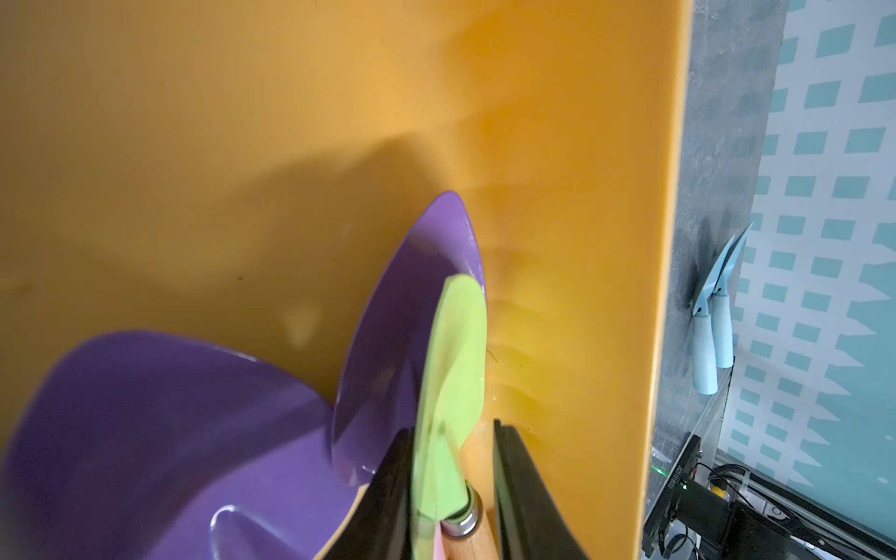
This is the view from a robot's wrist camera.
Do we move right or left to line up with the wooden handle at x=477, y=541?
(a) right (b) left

a

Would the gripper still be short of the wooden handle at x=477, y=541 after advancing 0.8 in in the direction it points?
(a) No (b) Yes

a

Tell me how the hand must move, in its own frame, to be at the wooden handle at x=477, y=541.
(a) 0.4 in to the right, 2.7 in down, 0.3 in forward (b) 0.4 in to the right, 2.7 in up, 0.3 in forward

a

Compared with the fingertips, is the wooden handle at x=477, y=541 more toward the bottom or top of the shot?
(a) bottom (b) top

a

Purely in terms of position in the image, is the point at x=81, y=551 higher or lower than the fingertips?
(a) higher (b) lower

b

